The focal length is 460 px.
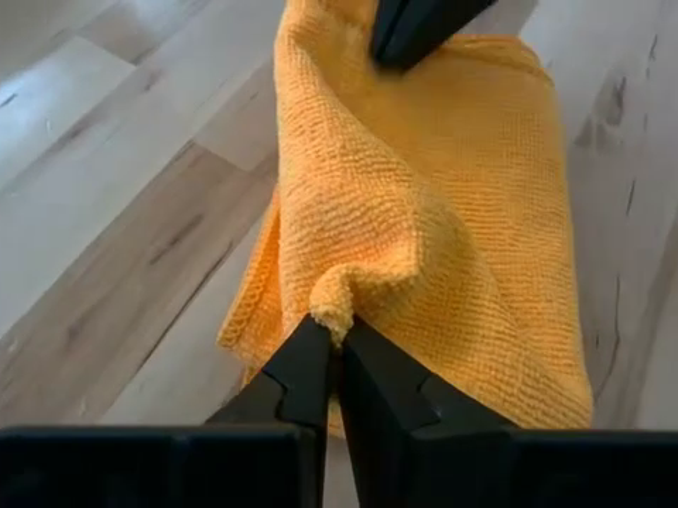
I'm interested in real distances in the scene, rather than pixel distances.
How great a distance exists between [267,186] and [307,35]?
2.15 inches

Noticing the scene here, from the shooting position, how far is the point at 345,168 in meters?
0.13

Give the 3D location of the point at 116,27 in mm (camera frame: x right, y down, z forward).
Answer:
(-104, -106, 204)

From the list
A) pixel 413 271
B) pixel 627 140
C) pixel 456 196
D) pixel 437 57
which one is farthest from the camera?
pixel 627 140

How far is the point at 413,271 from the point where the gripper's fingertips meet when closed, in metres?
0.03

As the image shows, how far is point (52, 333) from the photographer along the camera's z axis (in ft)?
0.46

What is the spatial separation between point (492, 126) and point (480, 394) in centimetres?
9.9

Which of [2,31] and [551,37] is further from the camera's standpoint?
[551,37]

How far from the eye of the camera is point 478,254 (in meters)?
0.14

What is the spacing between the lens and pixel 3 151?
6.62 inches

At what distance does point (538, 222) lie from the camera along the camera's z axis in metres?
0.16

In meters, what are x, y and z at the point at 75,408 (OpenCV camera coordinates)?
(-0.080, 0.047, 0.132)

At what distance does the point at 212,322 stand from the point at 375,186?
7.0 centimetres

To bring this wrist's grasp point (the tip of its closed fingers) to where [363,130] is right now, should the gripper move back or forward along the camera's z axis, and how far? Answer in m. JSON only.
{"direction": "forward", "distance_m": 0.025}

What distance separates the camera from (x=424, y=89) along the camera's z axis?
171 mm

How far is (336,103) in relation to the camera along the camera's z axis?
13.9 cm

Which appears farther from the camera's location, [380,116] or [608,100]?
[608,100]

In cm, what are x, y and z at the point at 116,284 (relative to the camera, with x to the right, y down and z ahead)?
(-7.6, 1.0, 15.0)

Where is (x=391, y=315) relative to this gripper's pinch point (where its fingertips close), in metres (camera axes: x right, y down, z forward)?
(0.013, -0.004, 0.010)

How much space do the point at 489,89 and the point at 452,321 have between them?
97mm

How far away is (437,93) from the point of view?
17.2 cm

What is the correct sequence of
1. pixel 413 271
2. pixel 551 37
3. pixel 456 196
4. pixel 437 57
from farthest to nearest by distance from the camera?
pixel 551 37 > pixel 437 57 > pixel 456 196 > pixel 413 271

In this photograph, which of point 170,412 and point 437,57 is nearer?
point 170,412

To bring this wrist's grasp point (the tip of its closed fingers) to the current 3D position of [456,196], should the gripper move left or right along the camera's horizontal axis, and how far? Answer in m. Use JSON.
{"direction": "right", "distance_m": 0.038}

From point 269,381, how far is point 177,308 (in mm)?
91

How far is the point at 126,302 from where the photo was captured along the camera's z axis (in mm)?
148
